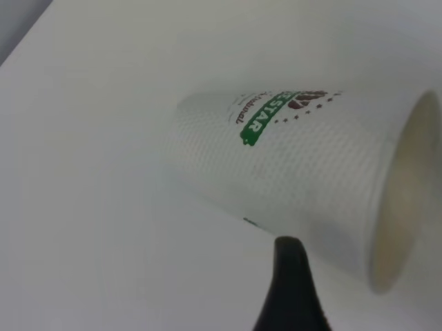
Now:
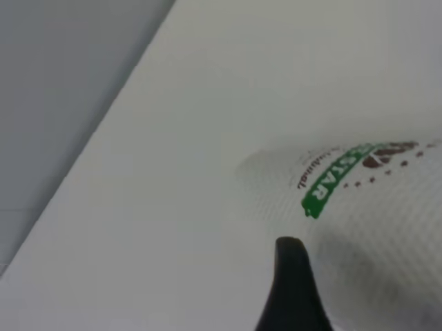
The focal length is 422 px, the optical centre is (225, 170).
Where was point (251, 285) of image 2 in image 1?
[180, 220]
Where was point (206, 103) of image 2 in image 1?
[136, 55]
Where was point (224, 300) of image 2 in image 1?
[153, 234]
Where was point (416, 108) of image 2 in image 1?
[323, 78]
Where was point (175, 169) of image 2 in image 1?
[102, 117]
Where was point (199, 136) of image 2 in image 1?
[129, 87]
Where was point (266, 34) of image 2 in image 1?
out of view
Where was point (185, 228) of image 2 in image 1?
[114, 173]
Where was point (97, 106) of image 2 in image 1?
[2, 46]
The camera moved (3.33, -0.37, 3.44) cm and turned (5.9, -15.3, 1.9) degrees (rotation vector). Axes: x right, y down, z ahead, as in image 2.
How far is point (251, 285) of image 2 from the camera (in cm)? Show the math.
In image 1: (180, 220)
Lens distortion: small
With the camera's turn undone = (180, 220) rotated by (-5.9, 15.3, -1.9) degrees = (296, 265)
Shift in x = 296 - 251 = 45 px
Pixels from centre = 296 - 225 = 71 px
Depth = (focal length × move right - pixels from centre × move ahead) / shift = (422 × 3.33 - 71 × 3.44) / 45 = (1405.26 - 244.24) / 45 = 1161.02 / 45 = 25.8 cm
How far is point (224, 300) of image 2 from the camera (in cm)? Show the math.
In image 1: (153, 234)
Lens distortion: small
With the camera's turn undone = (153, 234) rotated by (-5.9, 15.3, -1.9) degrees = (269, 279)
Shift in x = 269 - 224 = 45 px
Pixels from centre = 269 - 225 = 44 px
Depth = (focal length × move right - pixels from centre × move ahead) / shift = (422 × 3.33 - 44 × 3.44) / 45 = (1405.26 - 151.36) / 45 = 1253.9 / 45 = 27.9 cm
